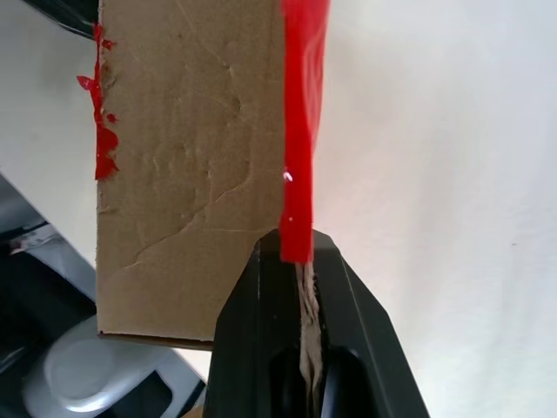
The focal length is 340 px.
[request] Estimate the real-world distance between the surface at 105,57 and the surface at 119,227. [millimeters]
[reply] 53 millimeters
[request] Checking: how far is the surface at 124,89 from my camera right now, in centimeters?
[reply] 10.6 centimeters
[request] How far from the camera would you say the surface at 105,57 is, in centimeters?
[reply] 10.6 centimeters
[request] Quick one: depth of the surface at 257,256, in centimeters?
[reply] 7.6 centimeters
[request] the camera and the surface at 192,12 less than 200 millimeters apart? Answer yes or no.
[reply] yes
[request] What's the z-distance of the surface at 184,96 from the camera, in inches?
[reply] 4.0 inches
